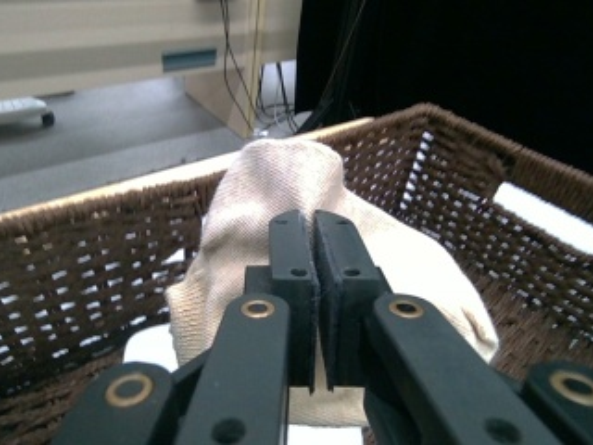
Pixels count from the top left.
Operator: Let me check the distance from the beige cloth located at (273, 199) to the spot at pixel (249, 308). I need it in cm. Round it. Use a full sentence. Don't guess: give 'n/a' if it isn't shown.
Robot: Measured in 3D, the distance from the beige cloth located at (273, 199) to the spot at pixel (249, 308) is 6 cm.
